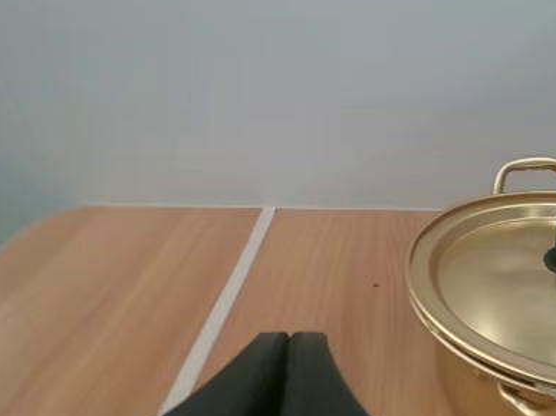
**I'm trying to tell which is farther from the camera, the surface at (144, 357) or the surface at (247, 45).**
the surface at (247, 45)

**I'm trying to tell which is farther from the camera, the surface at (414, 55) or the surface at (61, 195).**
the surface at (61, 195)

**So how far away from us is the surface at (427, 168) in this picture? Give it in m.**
0.470 metres

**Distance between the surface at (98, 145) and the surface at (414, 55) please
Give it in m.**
0.293 metres

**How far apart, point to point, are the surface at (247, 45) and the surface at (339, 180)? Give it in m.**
0.137 metres

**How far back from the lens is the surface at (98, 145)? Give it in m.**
0.531 metres

